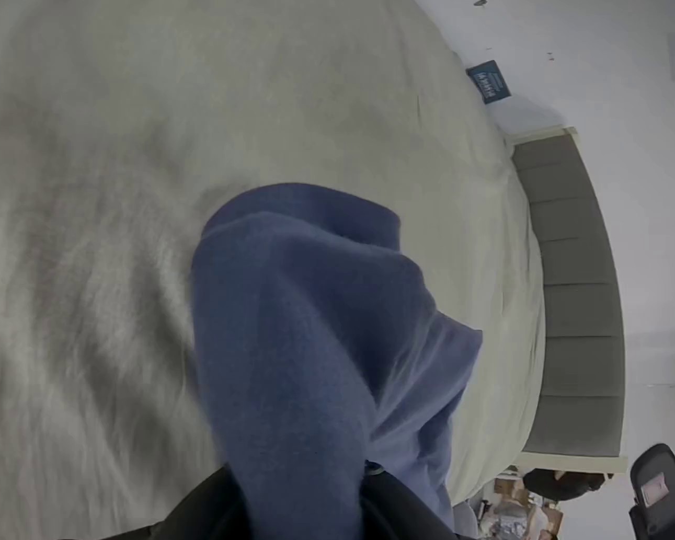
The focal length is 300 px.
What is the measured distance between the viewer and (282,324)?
85mm

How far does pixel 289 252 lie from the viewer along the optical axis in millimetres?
100

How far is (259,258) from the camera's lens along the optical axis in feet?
0.30

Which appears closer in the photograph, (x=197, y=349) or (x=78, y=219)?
(x=78, y=219)

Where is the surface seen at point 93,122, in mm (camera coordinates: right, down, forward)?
(-75, -52, 67)

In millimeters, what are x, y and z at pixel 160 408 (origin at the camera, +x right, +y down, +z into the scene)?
(-56, 43, 76)

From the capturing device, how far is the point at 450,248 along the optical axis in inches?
10.97

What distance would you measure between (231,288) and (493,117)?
1.34 metres

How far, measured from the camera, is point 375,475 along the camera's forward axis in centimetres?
7.4

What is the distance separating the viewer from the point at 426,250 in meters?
0.23

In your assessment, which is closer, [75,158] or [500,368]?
[75,158]

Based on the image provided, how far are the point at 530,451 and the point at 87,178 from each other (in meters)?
0.96

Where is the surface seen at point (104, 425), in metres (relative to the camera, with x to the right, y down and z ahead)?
(-0.069, 0.044, 0.061)

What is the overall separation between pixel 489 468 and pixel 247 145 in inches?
22.24

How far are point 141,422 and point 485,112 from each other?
43.88 inches

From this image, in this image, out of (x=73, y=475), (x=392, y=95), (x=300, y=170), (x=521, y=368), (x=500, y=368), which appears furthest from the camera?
(x=521, y=368)

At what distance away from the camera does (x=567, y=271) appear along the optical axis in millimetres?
747

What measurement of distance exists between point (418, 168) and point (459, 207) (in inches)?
4.02

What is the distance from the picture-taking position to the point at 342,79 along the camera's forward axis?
0.579 feet

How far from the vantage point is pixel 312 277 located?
4.03 inches

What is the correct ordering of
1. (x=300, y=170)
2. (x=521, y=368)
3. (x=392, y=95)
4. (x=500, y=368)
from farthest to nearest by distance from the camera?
(x=521, y=368) → (x=500, y=368) → (x=392, y=95) → (x=300, y=170)

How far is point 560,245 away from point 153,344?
1.05 m

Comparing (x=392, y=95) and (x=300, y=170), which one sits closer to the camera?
(x=300, y=170)
